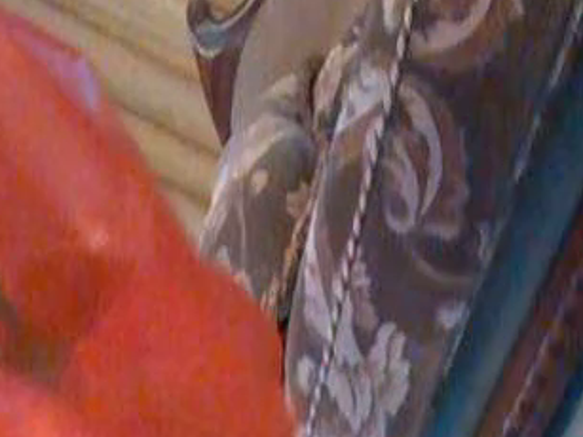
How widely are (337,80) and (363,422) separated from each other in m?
0.656

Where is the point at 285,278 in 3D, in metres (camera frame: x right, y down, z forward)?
(-0.005, 0.067, 0.921)

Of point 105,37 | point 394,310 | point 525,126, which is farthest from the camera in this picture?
point 105,37

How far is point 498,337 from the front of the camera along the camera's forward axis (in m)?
0.839

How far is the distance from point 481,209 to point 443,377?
0.617ft

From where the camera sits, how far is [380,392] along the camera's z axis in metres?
0.794

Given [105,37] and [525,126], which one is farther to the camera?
[105,37]

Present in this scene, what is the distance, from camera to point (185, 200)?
2.628 m

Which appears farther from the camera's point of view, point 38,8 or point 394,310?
point 38,8

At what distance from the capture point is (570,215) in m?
0.772

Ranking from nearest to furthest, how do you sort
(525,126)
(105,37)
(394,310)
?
(525,126) → (394,310) → (105,37)

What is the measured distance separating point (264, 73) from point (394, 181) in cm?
101.7

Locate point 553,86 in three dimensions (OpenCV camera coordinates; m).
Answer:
(0.280, -0.106, 0.636)

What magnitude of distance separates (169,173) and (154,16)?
472 millimetres

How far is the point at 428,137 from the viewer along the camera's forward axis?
692 mm

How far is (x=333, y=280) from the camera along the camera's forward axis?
792 millimetres

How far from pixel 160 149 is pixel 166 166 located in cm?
6.0

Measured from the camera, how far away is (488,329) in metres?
0.836

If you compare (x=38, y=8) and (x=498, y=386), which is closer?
(x=498, y=386)

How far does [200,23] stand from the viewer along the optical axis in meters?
1.774

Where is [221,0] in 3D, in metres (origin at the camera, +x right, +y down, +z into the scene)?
(-0.248, -0.597, 2.350)

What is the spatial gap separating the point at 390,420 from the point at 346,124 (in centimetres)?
29.7

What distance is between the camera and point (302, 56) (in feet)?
5.258
